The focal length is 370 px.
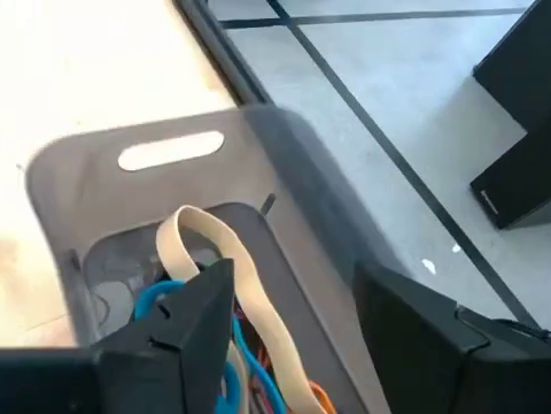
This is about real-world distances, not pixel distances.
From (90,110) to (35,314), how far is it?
0.150 metres

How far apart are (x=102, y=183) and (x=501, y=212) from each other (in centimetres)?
170.5

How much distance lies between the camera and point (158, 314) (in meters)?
0.069

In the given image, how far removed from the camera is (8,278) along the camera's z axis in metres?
0.191

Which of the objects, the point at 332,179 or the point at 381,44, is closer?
the point at 332,179

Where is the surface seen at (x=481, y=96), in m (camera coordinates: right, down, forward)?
(1.155, -0.623, 2.142)

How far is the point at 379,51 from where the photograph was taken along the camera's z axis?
6.906 ft

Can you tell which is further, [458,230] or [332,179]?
[458,230]

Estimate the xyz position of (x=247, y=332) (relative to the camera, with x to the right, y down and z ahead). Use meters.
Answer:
(-0.015, 0.065, 0.191)

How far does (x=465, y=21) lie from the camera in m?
2.635

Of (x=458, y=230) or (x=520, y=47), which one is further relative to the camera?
(x=520, y=47)

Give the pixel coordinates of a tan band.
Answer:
(247, 280)

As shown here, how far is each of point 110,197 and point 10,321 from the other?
0.265 ft

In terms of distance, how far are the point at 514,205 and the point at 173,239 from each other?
1.639m

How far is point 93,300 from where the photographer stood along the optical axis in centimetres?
19.7

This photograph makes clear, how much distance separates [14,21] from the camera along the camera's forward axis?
29.2 cm

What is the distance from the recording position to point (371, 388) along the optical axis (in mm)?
212

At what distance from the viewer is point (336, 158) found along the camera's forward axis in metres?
1.553
